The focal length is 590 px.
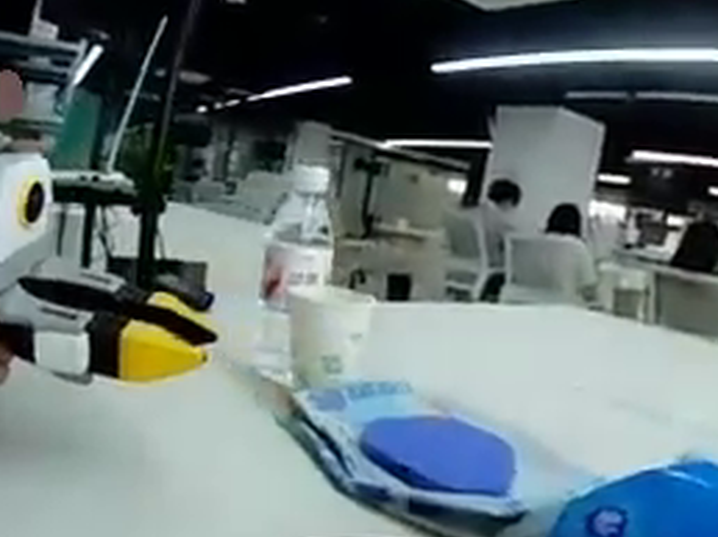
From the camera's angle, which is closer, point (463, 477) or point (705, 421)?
point (463, 477)

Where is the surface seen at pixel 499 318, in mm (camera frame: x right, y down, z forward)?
(241, 86, 995)

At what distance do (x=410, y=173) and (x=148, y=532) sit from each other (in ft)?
17.22

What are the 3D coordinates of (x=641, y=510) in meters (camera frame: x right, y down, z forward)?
(0.106, 0.098, 0.201)

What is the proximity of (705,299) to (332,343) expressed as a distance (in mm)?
2450

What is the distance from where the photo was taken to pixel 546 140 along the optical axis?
5.01m

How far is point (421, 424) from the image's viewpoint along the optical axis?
0.39 meters

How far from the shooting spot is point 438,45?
5.15 m

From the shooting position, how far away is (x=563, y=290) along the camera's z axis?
2800mm

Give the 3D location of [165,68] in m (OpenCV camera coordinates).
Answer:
(-0.390, -0.363, 1.037)

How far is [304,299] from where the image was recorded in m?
0.43

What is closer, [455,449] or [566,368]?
[455,449]

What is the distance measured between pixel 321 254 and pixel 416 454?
203mm

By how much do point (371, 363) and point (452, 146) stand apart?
514.0 centimetres

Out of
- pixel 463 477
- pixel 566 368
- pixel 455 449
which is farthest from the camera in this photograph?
pixel 566 368

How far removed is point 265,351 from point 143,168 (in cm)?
68.0

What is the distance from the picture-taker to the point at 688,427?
0.47 metres

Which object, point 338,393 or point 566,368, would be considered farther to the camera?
point 566,368

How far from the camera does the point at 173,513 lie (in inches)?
10.88

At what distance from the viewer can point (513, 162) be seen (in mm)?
5104

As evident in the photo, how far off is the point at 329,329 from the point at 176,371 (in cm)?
13.9

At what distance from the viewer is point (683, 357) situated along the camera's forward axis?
82.1 cm

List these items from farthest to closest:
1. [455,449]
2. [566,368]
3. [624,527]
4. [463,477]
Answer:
[566,368], [455,449], [463,477], [624,527]
